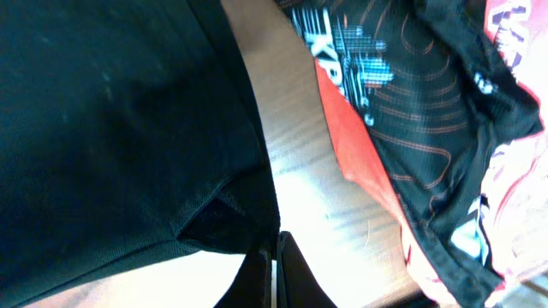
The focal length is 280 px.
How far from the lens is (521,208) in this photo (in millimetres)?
282

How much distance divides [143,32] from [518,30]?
0.259 m

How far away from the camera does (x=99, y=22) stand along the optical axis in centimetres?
15.6

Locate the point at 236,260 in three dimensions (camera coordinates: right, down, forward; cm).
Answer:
(-3.1, 9.8, 25.2)

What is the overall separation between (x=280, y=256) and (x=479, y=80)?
0.610ft

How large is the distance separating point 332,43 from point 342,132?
67 mm

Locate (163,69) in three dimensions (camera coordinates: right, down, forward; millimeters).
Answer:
(-64, -49, 164)

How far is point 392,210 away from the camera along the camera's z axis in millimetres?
244

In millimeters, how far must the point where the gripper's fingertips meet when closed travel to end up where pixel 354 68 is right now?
127

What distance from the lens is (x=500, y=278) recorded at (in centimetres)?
26.7

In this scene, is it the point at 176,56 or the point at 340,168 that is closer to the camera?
the point at 176,56

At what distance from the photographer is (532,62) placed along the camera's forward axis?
21.8 centimetres

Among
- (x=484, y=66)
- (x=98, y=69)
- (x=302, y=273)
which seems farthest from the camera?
(x=484, y=66)

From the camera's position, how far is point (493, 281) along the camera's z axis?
262 millimetres

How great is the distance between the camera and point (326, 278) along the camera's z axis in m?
0.282

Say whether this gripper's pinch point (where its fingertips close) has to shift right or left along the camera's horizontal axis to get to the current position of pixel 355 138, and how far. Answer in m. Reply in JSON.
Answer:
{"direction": "right", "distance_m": 0.064}

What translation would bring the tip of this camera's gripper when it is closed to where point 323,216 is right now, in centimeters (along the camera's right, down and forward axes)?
(4.7, 2.2, 15.4)

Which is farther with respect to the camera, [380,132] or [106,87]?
[380,132]

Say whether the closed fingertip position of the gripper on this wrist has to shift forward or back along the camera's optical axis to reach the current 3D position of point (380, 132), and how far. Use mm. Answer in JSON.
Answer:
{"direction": "forward", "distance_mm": 92}

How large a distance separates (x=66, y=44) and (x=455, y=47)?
0.752 feet

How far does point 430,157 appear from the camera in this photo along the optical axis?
0.616 feet

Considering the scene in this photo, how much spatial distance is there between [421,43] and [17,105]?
240mm

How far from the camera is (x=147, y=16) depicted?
6.27 inches

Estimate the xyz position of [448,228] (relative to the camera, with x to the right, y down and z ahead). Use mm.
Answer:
(135, 58, 211)

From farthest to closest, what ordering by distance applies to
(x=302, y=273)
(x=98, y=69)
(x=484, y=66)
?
1. (x=484, y=66)
2. (x=98, y=69)
3. (x=302, y=273)

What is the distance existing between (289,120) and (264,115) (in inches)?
0.77

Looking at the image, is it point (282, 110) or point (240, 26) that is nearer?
point (240, 26)
